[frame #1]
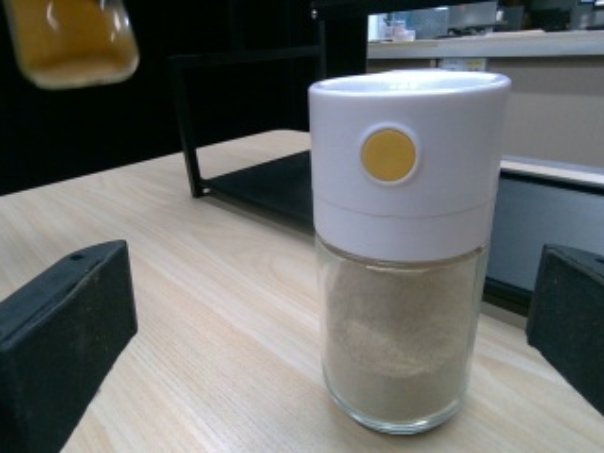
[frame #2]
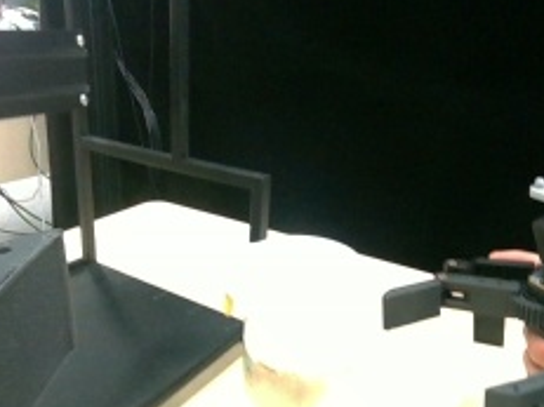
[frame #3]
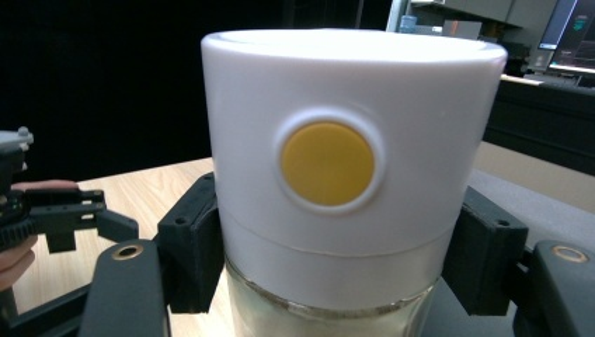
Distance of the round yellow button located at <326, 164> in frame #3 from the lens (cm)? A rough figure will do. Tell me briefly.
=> Roughly 6 cm.
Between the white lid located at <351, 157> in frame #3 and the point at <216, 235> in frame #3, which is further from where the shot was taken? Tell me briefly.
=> The point at <216, 235> in frame #3, I'd say.
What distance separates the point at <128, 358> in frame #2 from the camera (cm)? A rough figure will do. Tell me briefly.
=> It's roughly 35 cm from the lens.
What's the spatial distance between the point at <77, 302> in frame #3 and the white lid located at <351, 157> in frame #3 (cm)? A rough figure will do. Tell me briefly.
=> Around 6 cm.
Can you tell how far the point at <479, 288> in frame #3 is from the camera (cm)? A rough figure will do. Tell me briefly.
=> About 8 cm.
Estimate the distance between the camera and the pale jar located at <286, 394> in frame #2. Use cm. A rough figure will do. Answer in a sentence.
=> The camera is 24 cm from the pale jar located at <286, 394> in frame #2.
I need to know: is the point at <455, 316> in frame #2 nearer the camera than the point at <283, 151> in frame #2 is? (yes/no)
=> Yes
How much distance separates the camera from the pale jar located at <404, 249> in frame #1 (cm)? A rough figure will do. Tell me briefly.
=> Maybe 14 cm.
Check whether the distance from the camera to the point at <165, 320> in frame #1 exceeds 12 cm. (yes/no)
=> Yes
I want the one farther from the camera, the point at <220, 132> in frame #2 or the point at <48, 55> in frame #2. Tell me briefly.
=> It's the point at <220, 132> in frame #2.
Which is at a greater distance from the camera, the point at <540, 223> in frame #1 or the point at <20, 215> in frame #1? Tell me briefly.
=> The more distant is the point at <20, 215> in frame #1.
